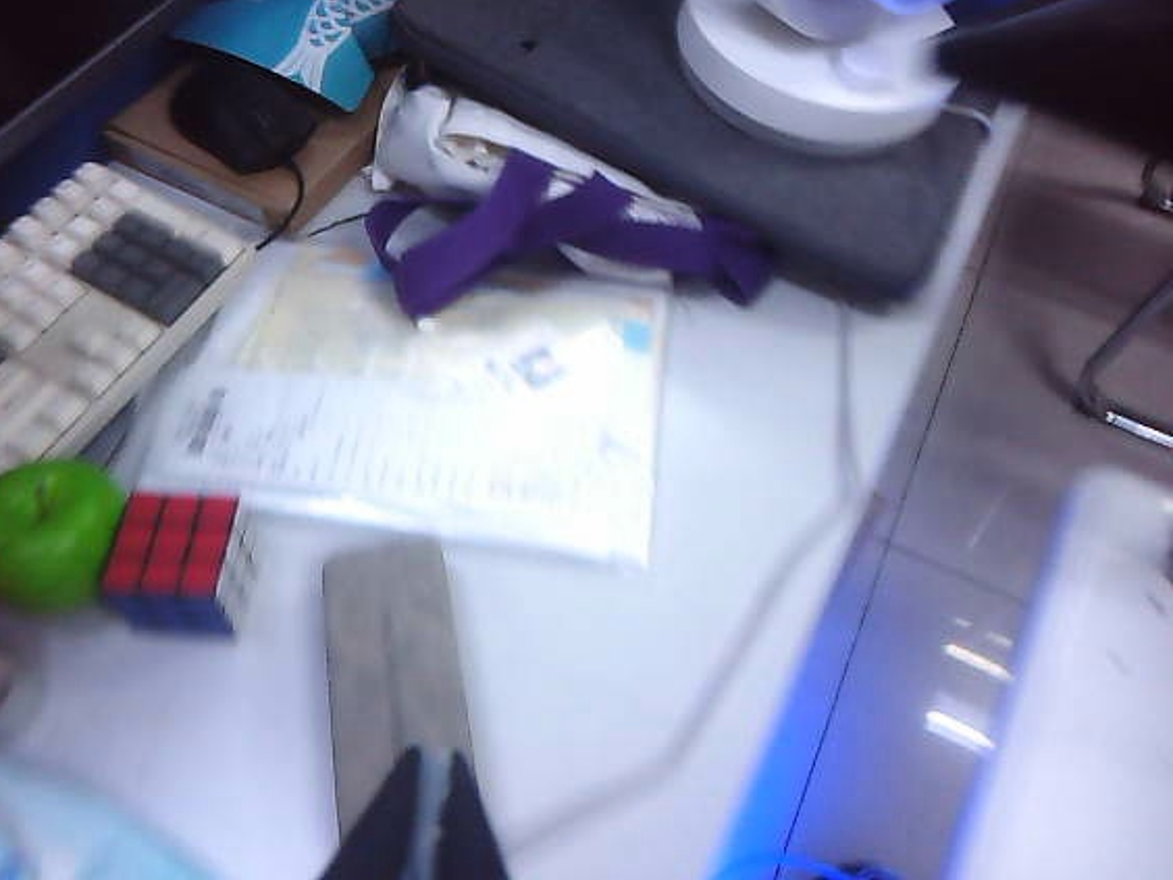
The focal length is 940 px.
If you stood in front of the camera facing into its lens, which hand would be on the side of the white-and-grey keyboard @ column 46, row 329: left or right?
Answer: Right.
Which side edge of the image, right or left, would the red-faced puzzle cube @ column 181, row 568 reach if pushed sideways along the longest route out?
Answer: Right.
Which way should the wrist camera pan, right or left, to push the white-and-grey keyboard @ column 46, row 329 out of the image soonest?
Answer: Right.
